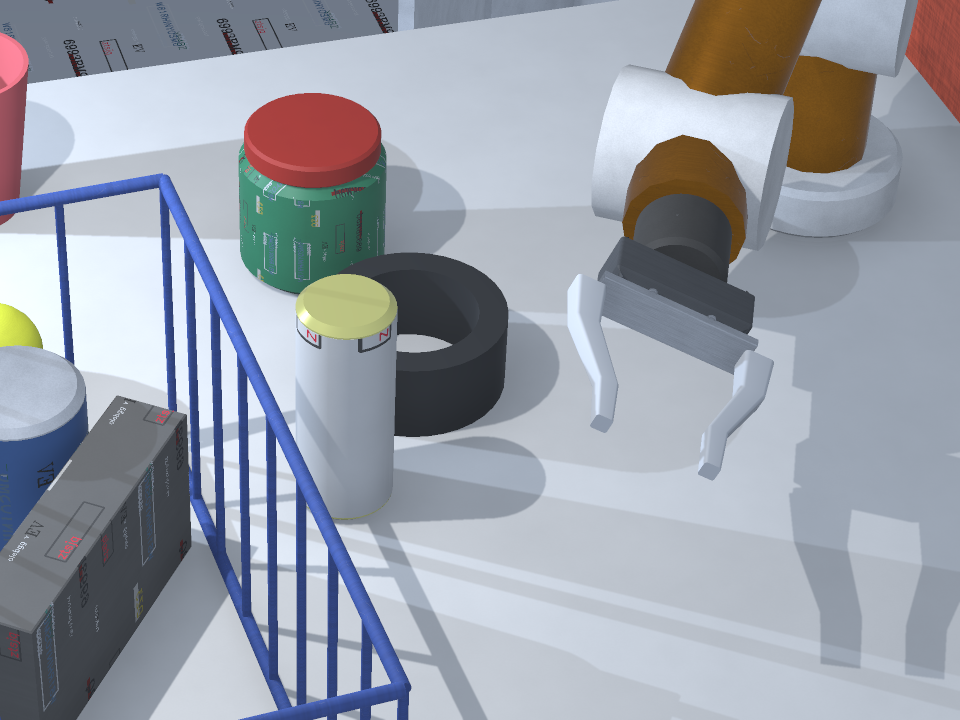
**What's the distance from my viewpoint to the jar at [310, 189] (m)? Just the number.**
1.6

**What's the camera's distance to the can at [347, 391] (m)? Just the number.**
1.4

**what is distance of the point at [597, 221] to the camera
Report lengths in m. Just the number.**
1.7

